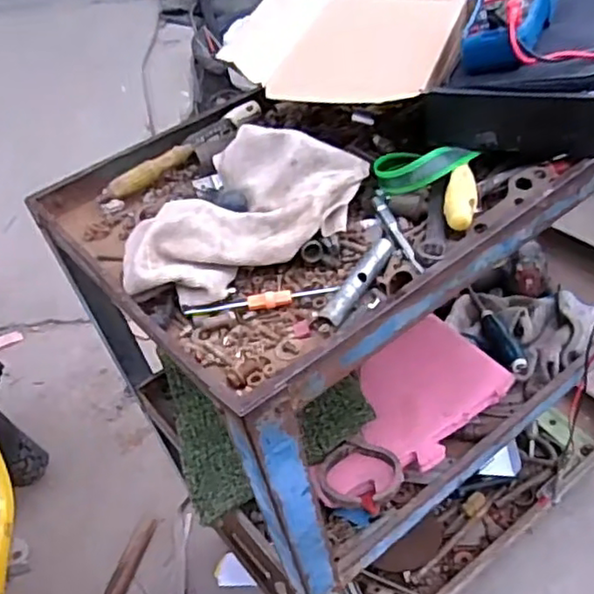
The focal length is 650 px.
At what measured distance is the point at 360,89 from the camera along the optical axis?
0.620 metres

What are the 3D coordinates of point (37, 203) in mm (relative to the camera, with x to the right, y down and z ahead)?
(-263, -93, 693)

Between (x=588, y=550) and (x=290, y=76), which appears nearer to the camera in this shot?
(x=290, y=76)

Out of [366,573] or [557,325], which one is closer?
[557,325]

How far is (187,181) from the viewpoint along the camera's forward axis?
2.386 ft

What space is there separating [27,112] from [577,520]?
1869mm

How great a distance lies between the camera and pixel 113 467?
4.166 feet

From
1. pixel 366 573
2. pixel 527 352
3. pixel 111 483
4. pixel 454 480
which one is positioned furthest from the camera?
pixel 111 483

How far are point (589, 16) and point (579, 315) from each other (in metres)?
0.367

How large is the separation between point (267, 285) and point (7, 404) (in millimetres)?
1103

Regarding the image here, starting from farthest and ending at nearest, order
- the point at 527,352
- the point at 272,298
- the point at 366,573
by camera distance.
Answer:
the point at 366,573
the point at 527,352
the point at 272,298

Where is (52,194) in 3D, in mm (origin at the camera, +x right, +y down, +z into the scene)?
(-253, -104, 710)

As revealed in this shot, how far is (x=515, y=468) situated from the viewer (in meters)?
1.001

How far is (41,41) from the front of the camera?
217.2 cm

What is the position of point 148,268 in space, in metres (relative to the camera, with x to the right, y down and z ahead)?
(-0.121, -0.022, 0.547)

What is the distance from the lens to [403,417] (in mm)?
761

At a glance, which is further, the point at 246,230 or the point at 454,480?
the point at 454,480

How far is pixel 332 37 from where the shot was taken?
2.289 feet

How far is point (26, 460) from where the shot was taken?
1124mm

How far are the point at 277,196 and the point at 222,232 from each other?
0.061 meters

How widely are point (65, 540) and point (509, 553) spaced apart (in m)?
0.789

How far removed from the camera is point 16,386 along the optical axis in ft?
4.965

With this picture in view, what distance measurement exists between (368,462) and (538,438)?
462 millimetres
